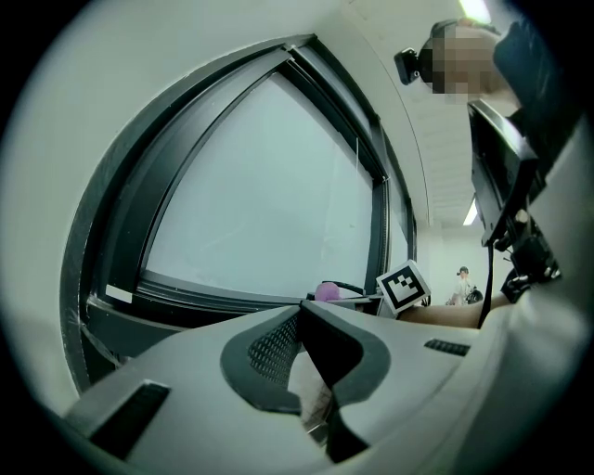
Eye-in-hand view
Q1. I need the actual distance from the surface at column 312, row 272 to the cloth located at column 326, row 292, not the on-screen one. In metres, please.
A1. 0.10

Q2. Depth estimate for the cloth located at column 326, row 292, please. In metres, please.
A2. 0.31

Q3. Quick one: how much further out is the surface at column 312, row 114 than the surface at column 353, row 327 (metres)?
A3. 0.39

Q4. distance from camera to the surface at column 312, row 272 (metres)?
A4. 0.40

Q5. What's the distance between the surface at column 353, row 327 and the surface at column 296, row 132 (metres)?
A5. 0.51

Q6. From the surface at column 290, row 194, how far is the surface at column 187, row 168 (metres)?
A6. 0.24

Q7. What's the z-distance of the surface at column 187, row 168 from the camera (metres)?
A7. 0.20

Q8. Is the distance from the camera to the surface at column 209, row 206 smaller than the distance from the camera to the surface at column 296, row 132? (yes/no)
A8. Yes.

